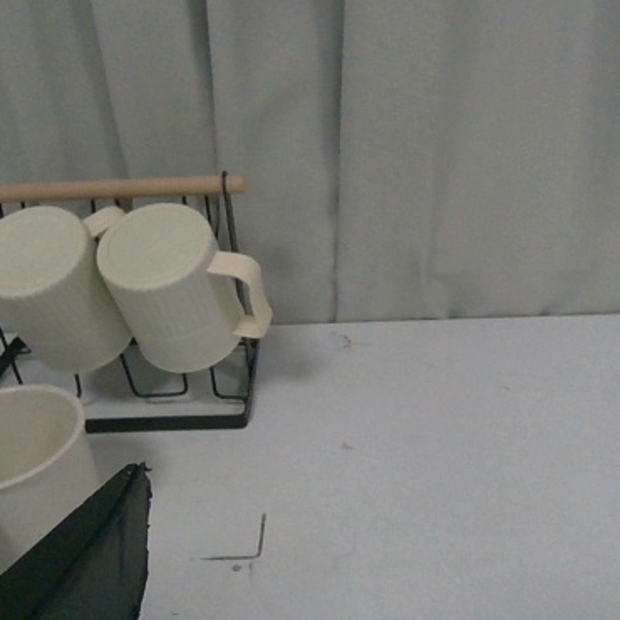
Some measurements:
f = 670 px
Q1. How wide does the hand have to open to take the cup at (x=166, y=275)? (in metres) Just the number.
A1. 0.08

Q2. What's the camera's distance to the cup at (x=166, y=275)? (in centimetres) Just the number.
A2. 41

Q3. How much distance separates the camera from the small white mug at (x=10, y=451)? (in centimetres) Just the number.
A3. 42

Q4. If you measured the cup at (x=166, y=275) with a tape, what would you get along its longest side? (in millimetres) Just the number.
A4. 116

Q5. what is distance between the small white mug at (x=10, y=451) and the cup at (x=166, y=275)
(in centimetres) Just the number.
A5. 15

